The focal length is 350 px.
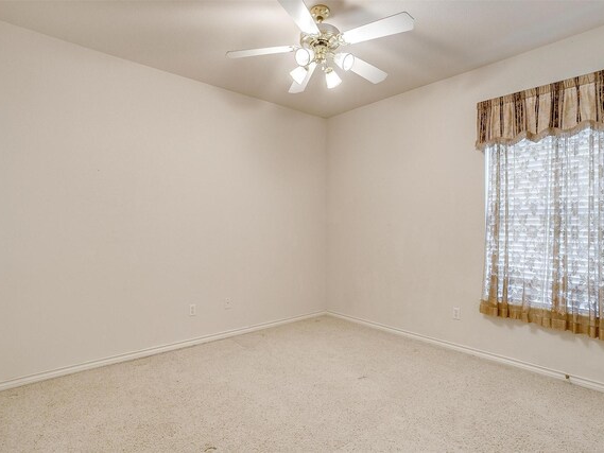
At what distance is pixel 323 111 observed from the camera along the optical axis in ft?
14.3

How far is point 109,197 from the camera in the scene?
2.96m

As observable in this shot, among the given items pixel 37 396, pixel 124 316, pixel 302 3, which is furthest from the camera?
pixel 124 316

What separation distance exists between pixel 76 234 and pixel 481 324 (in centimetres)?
350

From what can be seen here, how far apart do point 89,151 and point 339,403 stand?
2.70 metres

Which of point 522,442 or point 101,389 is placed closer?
point 522,442

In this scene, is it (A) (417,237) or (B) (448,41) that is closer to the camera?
(B) (448,41)

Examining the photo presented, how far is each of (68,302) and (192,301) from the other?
1020mm

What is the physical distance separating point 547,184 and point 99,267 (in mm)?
3644

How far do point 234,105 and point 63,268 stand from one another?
7.21ft

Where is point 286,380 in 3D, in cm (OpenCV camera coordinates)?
(-12, 116, 263)

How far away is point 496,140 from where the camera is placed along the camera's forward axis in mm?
2921

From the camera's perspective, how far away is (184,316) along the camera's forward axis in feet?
11.1

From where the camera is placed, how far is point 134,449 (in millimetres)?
1829

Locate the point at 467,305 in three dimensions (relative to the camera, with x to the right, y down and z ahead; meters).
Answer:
(1.53, 0.73, 3.18)

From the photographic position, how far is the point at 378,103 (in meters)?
3.96

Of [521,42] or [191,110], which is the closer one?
[521,42]

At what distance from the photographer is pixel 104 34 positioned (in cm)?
262

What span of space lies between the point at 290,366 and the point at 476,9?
2.92m

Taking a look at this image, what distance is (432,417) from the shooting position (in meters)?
2.10

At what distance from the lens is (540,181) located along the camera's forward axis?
2.70 metres

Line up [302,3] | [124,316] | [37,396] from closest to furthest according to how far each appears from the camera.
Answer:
[302,3] < [37,396] < [124,316]

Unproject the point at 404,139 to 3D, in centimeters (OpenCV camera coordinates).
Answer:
(110, -93, 370)
